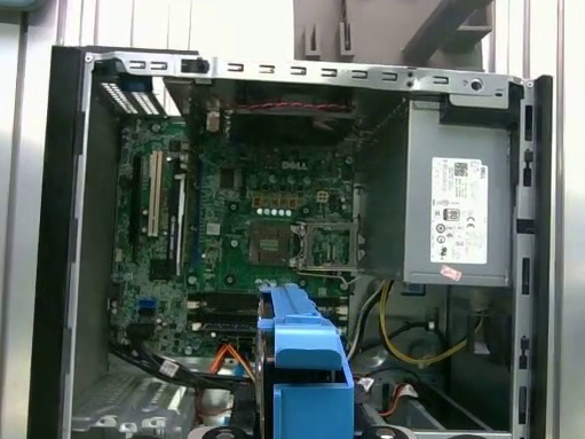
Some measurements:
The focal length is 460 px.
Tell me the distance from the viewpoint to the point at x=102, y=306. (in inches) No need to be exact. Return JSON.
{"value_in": 17}
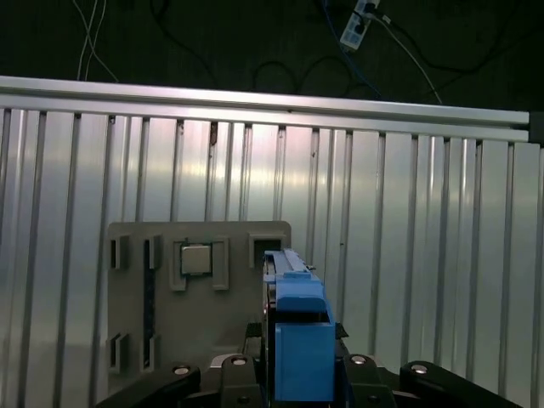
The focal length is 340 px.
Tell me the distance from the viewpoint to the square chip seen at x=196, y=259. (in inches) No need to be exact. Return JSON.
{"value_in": 15}
